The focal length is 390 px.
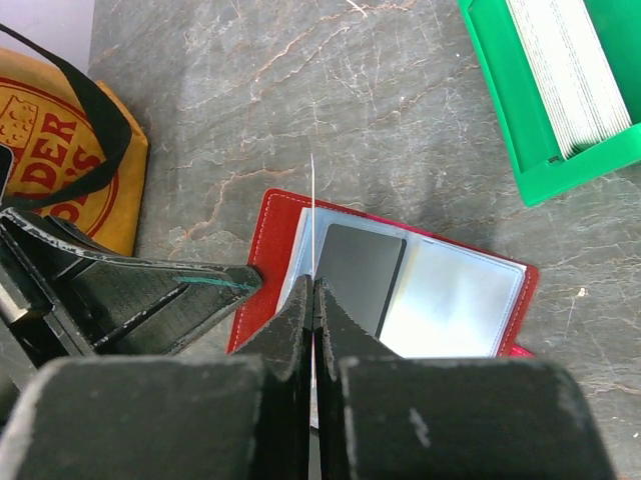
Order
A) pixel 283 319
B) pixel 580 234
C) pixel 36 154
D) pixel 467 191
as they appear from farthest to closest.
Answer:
1. pixel 36 154
2. pixel 467 191
3. pixel 580 234
4. pixel 283 319

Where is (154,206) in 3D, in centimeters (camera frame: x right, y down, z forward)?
(-16.6, -3.6, 39.6)

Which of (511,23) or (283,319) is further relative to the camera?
(511,23)

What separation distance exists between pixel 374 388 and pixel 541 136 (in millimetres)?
172

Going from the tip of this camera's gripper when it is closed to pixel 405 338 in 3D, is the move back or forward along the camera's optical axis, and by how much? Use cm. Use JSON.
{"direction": "forward", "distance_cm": 6.7}

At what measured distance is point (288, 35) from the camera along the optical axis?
12.01 inches

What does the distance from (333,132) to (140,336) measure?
7.10 inches

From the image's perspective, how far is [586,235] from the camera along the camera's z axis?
19.2cm

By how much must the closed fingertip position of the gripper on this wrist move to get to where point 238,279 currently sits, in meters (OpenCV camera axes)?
(-0.038, 0.001, 0.047)

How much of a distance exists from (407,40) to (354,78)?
42 millimetres

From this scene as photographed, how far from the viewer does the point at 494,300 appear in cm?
20.4

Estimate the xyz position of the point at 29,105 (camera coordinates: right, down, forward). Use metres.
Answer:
(-0.226, -0.106, 0.303)

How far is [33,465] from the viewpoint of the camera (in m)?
0.029

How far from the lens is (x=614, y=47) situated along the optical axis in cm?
18.8

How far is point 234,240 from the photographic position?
0.330 meters

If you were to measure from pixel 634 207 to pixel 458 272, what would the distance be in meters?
0.085

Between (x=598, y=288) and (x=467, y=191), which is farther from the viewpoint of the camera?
(x=467, y=191)

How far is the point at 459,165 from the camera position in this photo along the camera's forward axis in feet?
0.748

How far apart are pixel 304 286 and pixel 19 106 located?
301mm

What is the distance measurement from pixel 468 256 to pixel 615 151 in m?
0.090

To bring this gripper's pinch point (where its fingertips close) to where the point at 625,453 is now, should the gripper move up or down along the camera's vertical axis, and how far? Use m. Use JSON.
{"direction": "down", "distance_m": 0.081}

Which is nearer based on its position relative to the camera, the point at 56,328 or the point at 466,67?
the point at 56,328

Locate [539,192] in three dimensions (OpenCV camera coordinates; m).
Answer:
(0.095, -0.021, 0.169)

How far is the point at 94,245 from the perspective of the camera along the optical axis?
0.199 m

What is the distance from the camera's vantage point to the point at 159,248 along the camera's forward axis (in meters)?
0.389

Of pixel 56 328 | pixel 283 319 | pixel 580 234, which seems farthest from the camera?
pixel 580 234

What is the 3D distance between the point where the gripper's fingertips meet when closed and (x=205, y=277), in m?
0.070
